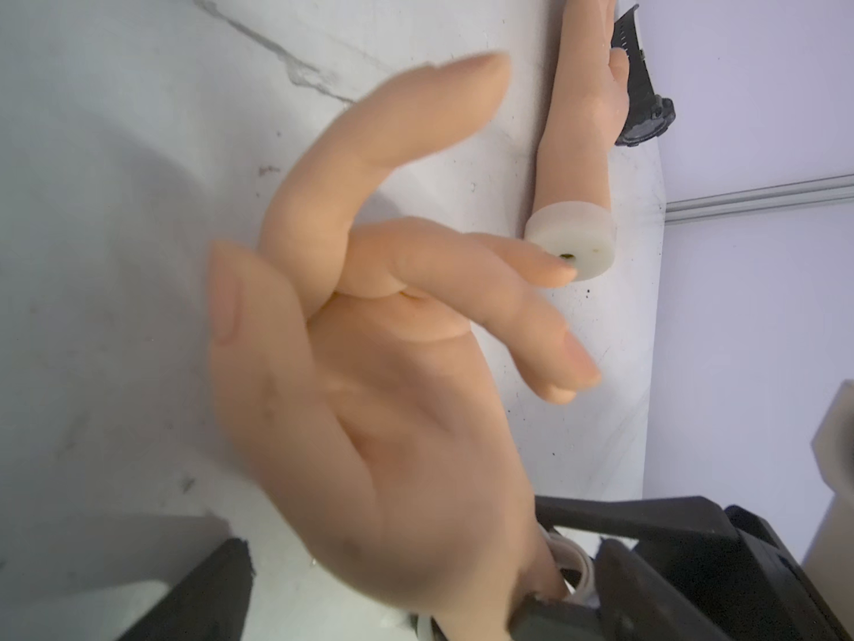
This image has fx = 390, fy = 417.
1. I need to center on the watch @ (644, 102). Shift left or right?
right
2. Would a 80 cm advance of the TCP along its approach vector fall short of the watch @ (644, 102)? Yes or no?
no
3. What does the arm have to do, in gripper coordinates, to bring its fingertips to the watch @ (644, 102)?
19.6 cm right, 11.0 cm up, 33.9 cm forward
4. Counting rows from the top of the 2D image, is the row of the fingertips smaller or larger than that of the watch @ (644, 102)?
larger
